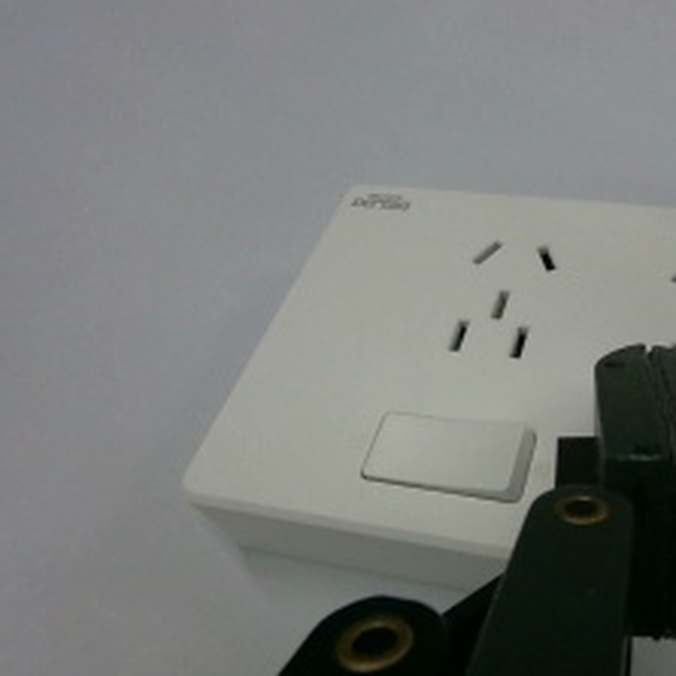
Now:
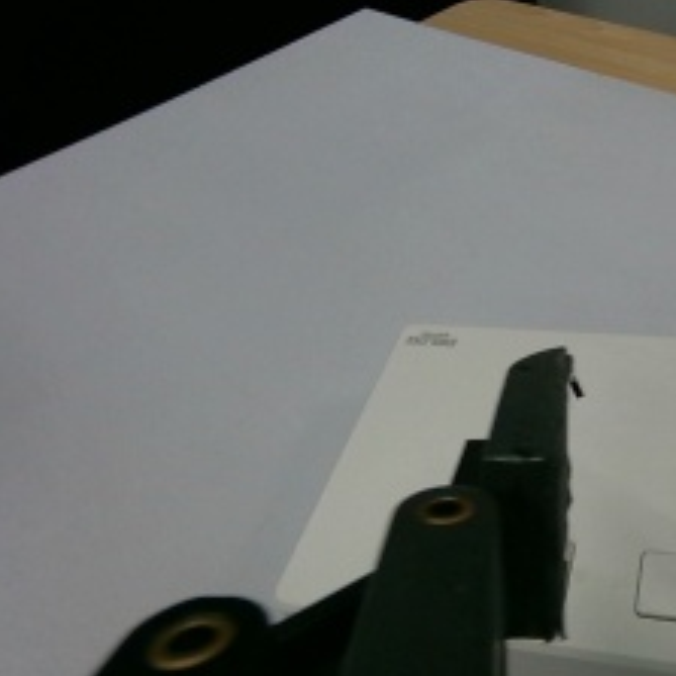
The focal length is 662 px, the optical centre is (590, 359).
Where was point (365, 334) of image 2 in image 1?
[312, 204]
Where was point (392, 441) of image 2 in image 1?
[329, 314]
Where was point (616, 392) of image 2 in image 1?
[593, 268]
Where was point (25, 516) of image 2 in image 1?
out of view
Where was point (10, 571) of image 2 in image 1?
out of view
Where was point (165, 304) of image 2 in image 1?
[84, 165]
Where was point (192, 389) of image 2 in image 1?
[112, 259]
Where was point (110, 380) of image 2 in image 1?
[17, 247]
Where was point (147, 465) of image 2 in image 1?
[56, 341]
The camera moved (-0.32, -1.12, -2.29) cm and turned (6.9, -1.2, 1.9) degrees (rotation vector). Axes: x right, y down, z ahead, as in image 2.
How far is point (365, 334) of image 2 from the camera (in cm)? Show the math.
Match in image 1: (312, 204)
Lens distortion: small
With the camera's turn undone = (312, 204) rotated by (-6.9, 1.2, -1.9) degrees = (330, 296)
Parallax in y = 296 - 334 = -38 px
Pixels from centre = 296 - 359 = -63 px
Depth = (focal length * move down - pixels from centre * move ahead) / parallax = (662 * (-1.12) - (-63) * (-2.29)) / (-38) = (-741.44 - 144.27) / (-38) = -885.71 / (-38) = 23.3 cm
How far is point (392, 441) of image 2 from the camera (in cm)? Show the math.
Match in image 1: (329, 314)
Lens distortion: small
With the camera's turn undone = (329, 314) rotated by (-6.9, 1.2, -1.9) degrees = (345, 402)
Parallax in x = 345 - 392 = -47 px
Pixels from centre = 345 - 590 = -245 px
Depth = (focal length * move right - pixels from centre * move ahead) / parallax = (662 * (-0.32) - (-245) * (-2.29)) / (-47) = (-211.84 - 561.05) / (-47) = -772.89 / (-47) = 16.4 cm
